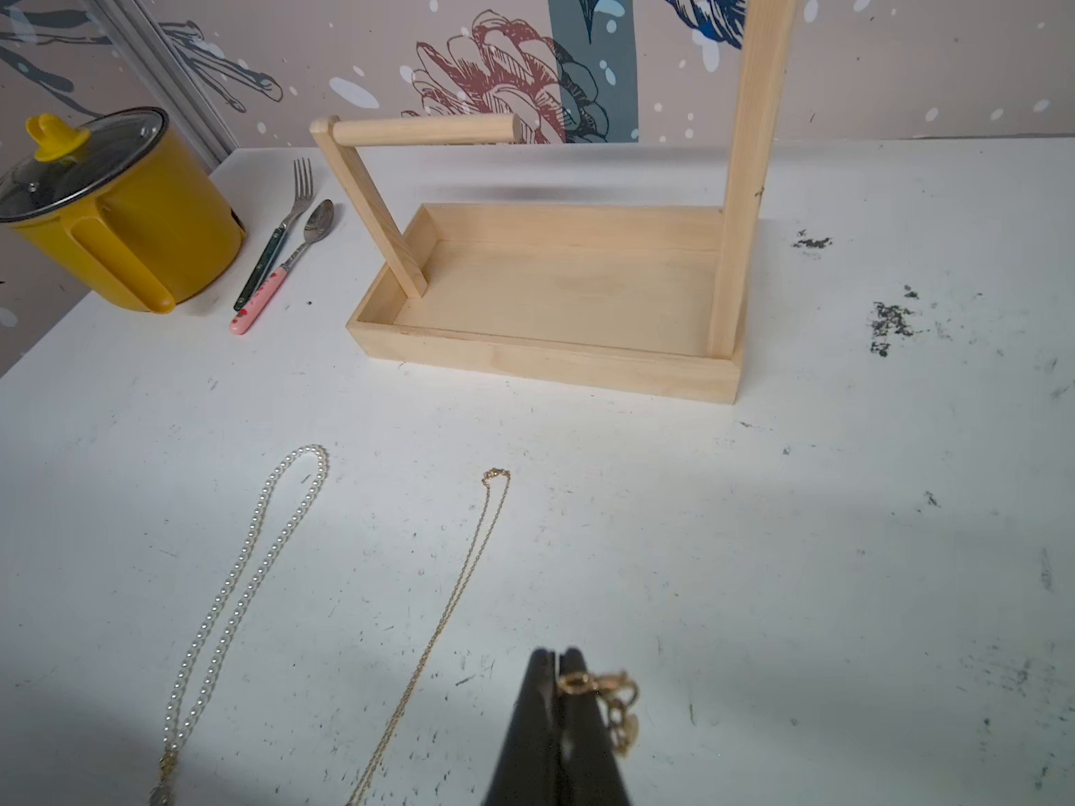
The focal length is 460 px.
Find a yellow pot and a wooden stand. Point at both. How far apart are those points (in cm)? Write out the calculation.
Yellow pot: pixel (116, 202), depth ~ 41.1 cm
Wooden stand: pixel (621, 311), depth ~ 37.7 cm
Gap in the image plane ~ 45.5 cm
Depth gap = 41.1 - 37.7 = 3.4 cm
Distance = sqrt(gap in the image plane**2 + depth gap**2) = sqrt(45.5**2 + 3.4**2) = 45.6 cm
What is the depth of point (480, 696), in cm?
25.3
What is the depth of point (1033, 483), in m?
0.26
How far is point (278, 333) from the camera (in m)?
0.45
